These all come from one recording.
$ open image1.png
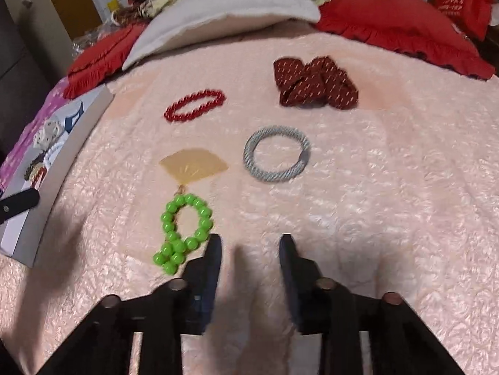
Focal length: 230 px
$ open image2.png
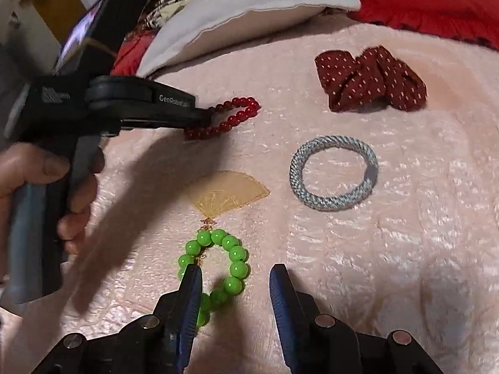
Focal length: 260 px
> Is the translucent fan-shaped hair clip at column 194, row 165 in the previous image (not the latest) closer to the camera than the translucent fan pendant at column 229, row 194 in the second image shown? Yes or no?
no
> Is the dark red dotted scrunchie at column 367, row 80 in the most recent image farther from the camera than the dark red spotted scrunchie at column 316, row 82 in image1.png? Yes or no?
no
